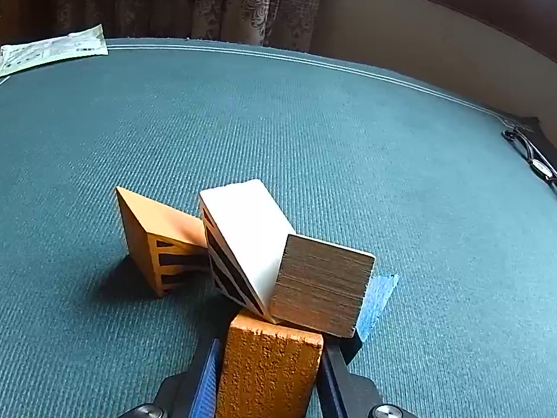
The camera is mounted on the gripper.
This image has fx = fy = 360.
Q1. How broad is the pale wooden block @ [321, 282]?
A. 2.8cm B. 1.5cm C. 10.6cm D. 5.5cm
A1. A

